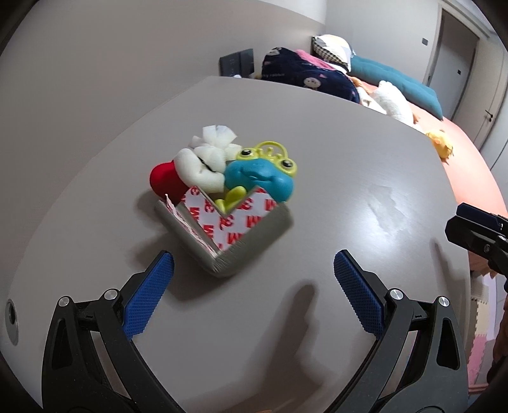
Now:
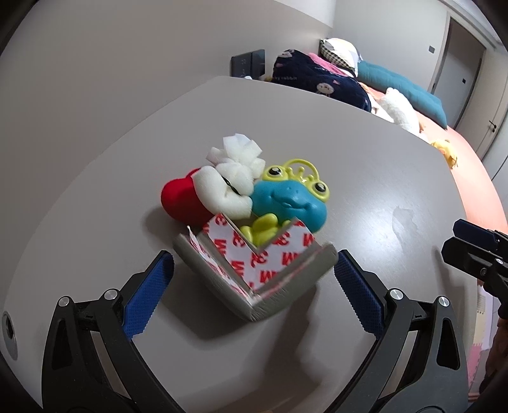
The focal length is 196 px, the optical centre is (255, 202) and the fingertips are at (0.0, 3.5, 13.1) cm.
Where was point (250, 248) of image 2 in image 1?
[218, 213]
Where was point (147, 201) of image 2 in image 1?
[139, 186]
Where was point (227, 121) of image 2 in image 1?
[216, 118]
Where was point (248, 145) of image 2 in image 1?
[224, 132]
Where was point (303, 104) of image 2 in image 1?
[290, 99]
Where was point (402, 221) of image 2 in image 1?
[387, 209]
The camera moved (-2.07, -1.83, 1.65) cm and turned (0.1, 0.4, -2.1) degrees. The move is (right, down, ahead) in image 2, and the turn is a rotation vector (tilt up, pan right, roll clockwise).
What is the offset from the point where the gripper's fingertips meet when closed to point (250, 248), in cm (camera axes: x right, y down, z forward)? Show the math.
Match in image 1: (218, 213)
Lens distortion: small
Corrected for the turn = (218, 213) rotated by (-0.1, -0.4, 2.1) degrees = (216, 212)
Parallax in y = 212 - 248 = -36 px
Pixels from centre = 212 - 202 = 10 px
Depth = (focal length · move down - pixels from centre · move ahead) / parallax = (196 · (-1.83) - 10 · 1.65) / (-36) = (-358.68 - 16.5) / (-36) = -375.18 / (-36) = 10.4 cm
Right of the camera = (x - centre x) · depth / focal length = (250 - 255) · 10.4 / 196 = -0.3 cm
Down from the camera = (y - centre y) · depth / focal length = (248 - 202) · 10.4 / 196 = 2.4 cm
From the fingertips = (right, down, depth) - fingertips = (-0.3, 2.4, 10.4) - (0.0, 3.5, 13.1) = (-0.3, -1.1, -2.7) cm
If I closed now, would that point be between the fingertips? maybe
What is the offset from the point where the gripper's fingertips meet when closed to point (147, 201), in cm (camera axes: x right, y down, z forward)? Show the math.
Match in image 1: (139, 186)
Lens distortion: too large to triangulate
Depth by eye ≈ 15.1 cm
Right of the camera ≈ -9.3 cm
Down from the camera ≈ 0.0 cm
From the fingertips = (right, down, depth) - fingertips = (-9.3, 0.0, 15.1) - (0.0, 3.5, 13.1) = (-9.3, -3.5, 2.0) cm
If I closed now, would that point be between the fingertips? no
